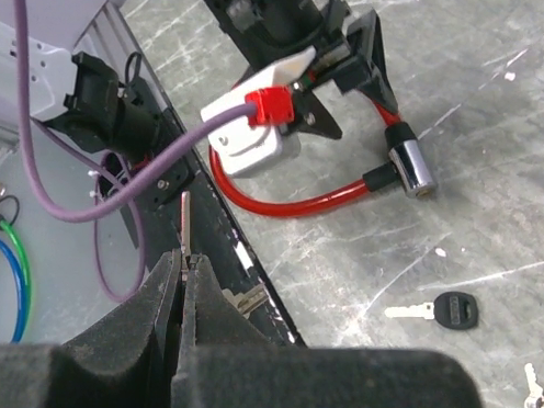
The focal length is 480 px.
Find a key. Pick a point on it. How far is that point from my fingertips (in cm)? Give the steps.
Where the fingertips would meet: pixel (186, 262), depth: about 14.9 cm
Key: pixel (453, 312), depth: about 33.7 cm
Forward = object depth - fingertip depth = 33.7 - 14.9 = 18.8 cm
Right of the fingertips: about 18.3 cm
Down from the fingertips: about 5.9 cm
Total distance = sqrt(forward^2 + right^2 + down^2) = sqrt(18.8^2 + 18.3^2 + 5.9^2) = 26.9 cm
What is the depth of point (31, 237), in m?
0.733
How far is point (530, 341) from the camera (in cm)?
30.8
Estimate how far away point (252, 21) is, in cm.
29.7
